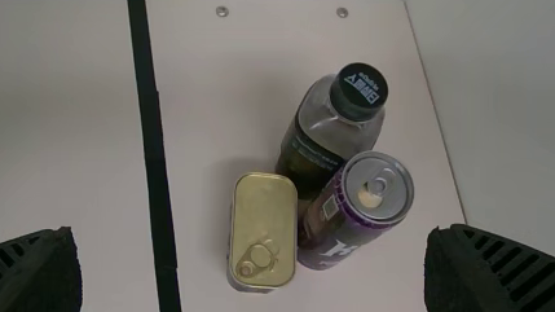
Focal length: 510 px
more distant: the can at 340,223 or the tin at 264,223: the tin
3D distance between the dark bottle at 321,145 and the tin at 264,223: 88 millimetres
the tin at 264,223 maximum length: 102 millimetres
